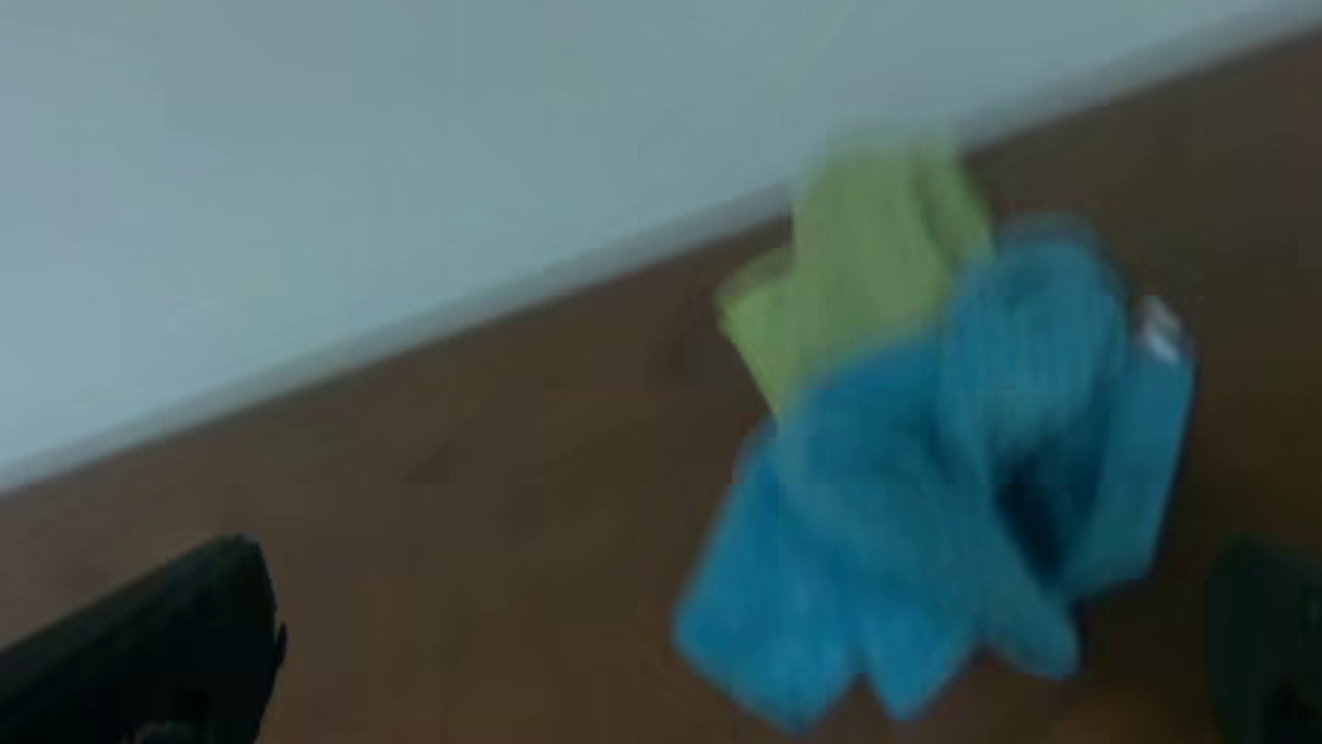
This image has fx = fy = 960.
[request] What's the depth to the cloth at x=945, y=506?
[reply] approx. 33.1cm
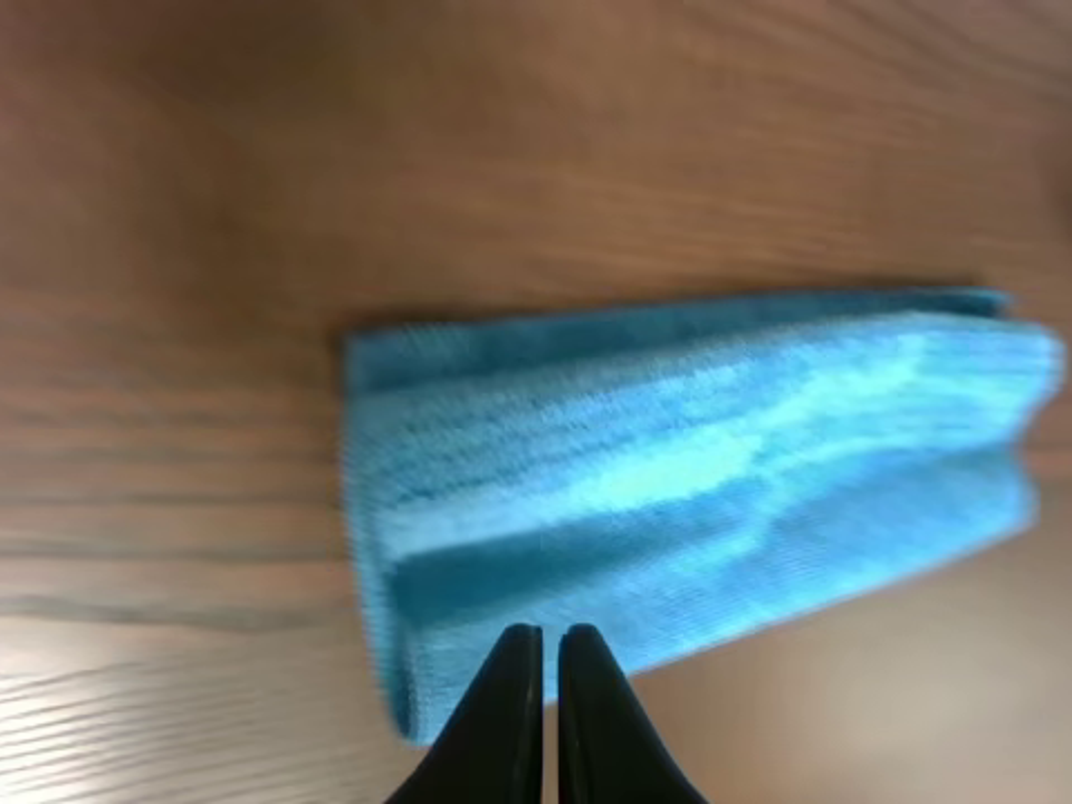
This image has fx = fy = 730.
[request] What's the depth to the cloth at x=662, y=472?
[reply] approx. 23.5cm
